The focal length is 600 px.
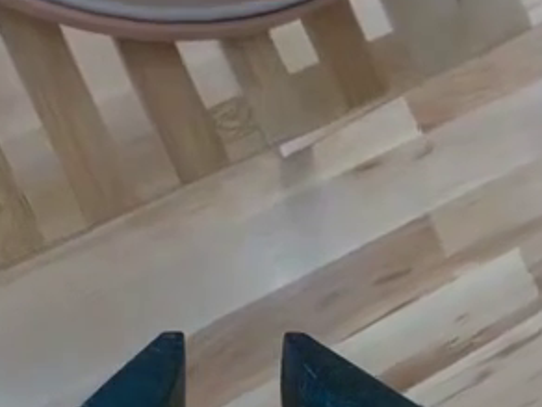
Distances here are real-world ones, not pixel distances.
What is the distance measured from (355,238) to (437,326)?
0.243ft

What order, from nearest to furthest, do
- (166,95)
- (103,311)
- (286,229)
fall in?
1. (166,95)
2. (103,311)
3. (286,229)

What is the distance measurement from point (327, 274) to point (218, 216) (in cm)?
7.3

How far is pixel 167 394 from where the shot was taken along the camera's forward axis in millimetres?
77

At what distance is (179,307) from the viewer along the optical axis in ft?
1.06

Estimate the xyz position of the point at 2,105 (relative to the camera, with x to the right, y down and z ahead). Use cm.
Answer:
(-6.9, -2.5, 14.9)

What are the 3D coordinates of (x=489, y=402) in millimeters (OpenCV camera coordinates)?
(132, 123, 380)

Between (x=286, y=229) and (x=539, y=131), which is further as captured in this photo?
(x=539, y=131)

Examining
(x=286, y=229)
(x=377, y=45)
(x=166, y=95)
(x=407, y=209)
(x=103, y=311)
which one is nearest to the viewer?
(x=166, y=95)

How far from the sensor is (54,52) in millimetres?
155

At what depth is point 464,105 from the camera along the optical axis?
0.40m

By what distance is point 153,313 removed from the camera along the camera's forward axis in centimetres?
31.9

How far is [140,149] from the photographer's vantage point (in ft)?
0.52

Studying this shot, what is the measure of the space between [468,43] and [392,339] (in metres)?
0.21

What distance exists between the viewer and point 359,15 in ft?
0.61

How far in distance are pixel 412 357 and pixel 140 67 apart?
10.62 inches

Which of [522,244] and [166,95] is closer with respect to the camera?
[166,95]

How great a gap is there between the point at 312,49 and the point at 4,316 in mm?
212

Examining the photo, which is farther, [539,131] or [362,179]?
[539,131]

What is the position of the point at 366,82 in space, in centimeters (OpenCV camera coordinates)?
(2.7, -3.5, 18.5)

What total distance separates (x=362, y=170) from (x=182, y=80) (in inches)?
8.76

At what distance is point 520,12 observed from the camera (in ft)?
0.68

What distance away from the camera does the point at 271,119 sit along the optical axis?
173 millimetres
